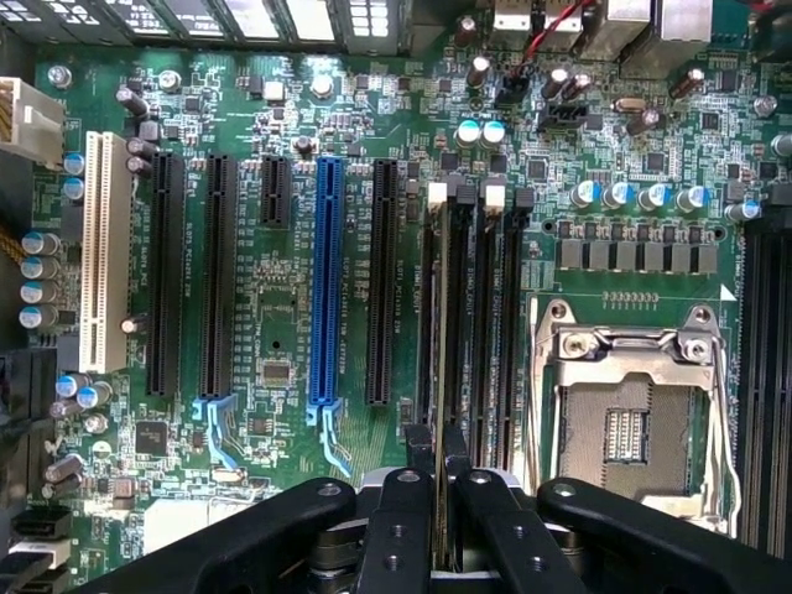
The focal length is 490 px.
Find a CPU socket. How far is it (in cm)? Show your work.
Pixel: (625, 427)
Opposite edges: (527, 411), (727, 418)
Apparent span = √((727 - 527)² + (418 - 411)²) = 200 px
Actual span ≈ 7.6 cm
Distance from the camera = focal length × actual span / apparent span = 490 × 7.6 / 200 = 18.6 cm
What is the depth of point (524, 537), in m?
0.08
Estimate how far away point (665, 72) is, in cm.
17.9
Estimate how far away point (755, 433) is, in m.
0.18
